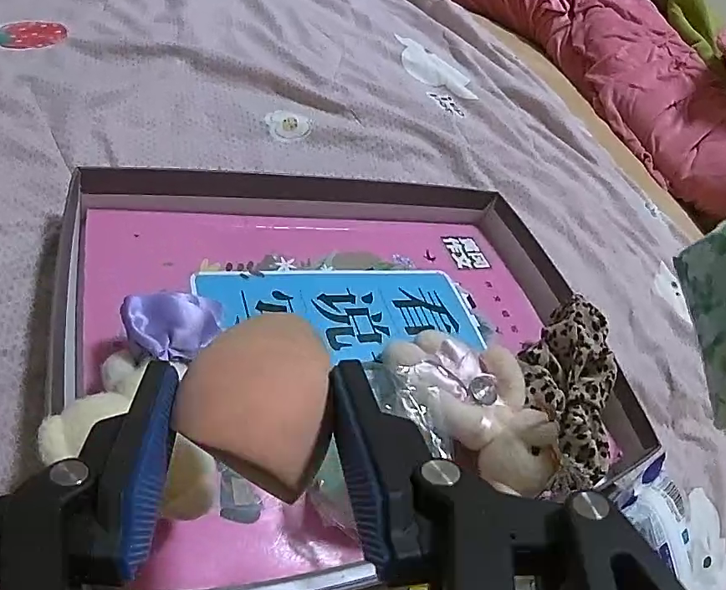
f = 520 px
I want to know how far the surface at (58, 43) is from the camera.
A: 687mm
B: 328mm
C: 1440mm
=> B: 328mm
Which is nearer to the camera, would you say: the surface at (348, 313) or the surface at (53, 484)?
A: the surface at (53, 484)
B: the surface at (348, 313)
=> A: the surface at (53, 484)
What is the range offset of the surface at (509, 140) behind the surface at (106, 549)?
A: 904mm
B: 449mm
=> B: 449mm
Say how much deeper the surface at (269, 105) sits than the surface at (512, 485).
A: 167mm
B: 93mm
=> A: 167mm
